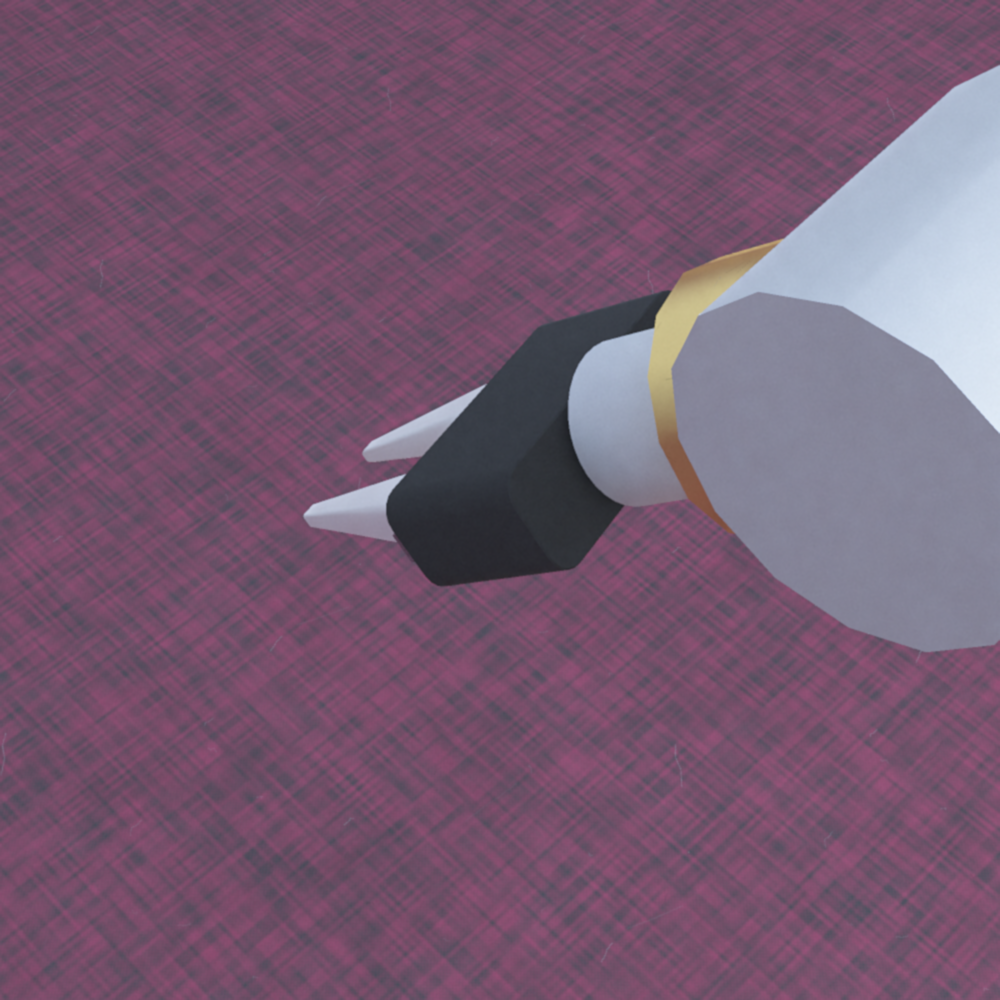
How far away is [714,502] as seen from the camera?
0.446 metres

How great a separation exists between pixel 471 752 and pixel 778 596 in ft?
0.662

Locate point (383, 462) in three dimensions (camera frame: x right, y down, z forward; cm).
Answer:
(-7.0, -2.2, 108.9)

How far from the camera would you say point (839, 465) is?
40.4 cm

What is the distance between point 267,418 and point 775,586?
1.060ft

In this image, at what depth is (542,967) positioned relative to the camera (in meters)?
0.894

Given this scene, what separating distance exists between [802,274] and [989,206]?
44 millimetres

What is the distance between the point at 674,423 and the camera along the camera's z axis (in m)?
0.452

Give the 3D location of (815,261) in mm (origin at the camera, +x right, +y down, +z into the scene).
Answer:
(68, -51, 389)

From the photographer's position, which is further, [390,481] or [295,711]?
[295,711]

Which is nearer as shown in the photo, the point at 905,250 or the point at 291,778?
the point at 905,250

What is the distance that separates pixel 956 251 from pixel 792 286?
3.5 cm

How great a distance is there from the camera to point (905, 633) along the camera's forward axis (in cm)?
42.5

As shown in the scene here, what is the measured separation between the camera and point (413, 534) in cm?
51.8

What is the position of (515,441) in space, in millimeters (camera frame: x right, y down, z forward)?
(4, -16, 500)

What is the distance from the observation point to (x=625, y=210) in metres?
1.228

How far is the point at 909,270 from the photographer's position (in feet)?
1.241

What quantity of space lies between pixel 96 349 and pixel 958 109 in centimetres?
80.2

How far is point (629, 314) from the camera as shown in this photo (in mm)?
533

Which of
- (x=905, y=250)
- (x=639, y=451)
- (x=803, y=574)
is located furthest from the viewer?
(x=639, y=451)

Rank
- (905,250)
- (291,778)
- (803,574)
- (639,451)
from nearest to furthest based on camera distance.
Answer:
(905,250) < (803,574) < (639,451) < (291,778)

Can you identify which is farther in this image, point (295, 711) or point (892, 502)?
point (295, 711)

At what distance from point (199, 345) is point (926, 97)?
1.821ft
